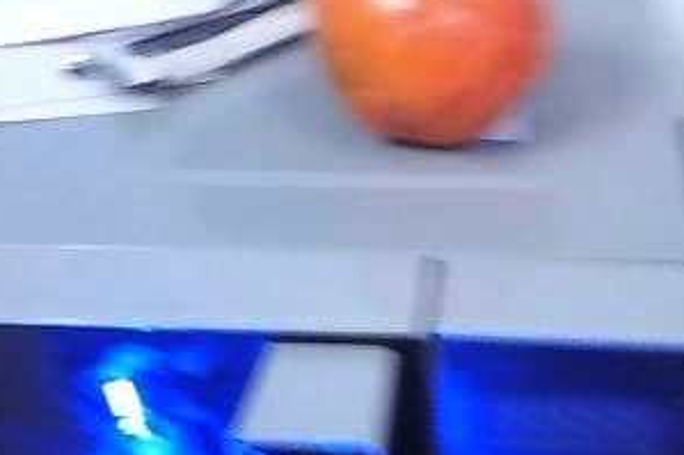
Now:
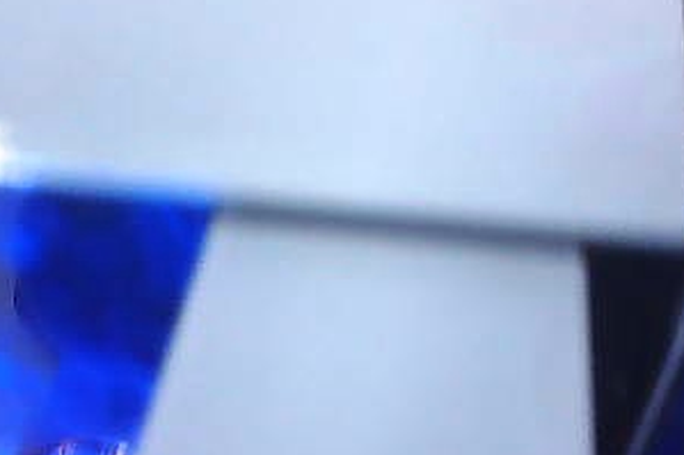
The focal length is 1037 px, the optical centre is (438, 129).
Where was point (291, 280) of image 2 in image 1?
[295, 349]
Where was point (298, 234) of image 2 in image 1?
[298, 338]
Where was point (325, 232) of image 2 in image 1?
[306, 337]
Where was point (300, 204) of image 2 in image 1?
[299, 327]
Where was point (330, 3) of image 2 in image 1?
[310, 272]
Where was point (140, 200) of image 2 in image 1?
[250, 330]
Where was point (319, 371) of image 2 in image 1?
[302, 371]
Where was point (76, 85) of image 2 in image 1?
[231, 297]
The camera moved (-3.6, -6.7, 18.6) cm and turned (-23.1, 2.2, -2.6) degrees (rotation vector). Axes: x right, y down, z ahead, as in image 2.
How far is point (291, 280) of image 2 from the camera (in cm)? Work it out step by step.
Match in image 1: (295, 349)
Lens distortion: small
Corrected for the turn = (295, 349) rotated by (23.1, -2.2, 2.6) degrees = (254, -82)
Disparity in y = -82 − 280 = -362 px
Pixels from centre = -82 − 129 = -211 px
Depth = (focal length × move down − pixels from centre × move ahead) ÷ disparity = (1037 × (-6.7) − (-211) × 18.6) ÷ (-362) = (-6947.9 − (-3924.6)) ÷ (-362) = -3023.3 ÷ (-362) = 8.4 cm
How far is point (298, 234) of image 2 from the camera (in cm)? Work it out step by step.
Match in image 1: (298, 338)
Lens distortion: small
Corrected for the turn = (298, 338) rotated by (23.1, -2.2, 2.6) degrees = (257, -93)
Disparity in y = -93 − 234 = -327 px
Pixels from centre = -93 − 129 = -222 px
Depth = (focal length × move down − pixels from centre × move ahead) ÷ disparity = (1037 × (-6.7) − (-222) × 18.6) ÷ (-327) = (-6947.9 − (-4129.2)) ÷ (-327) = -2818.7 ÷ (-327) = 8.6 cm
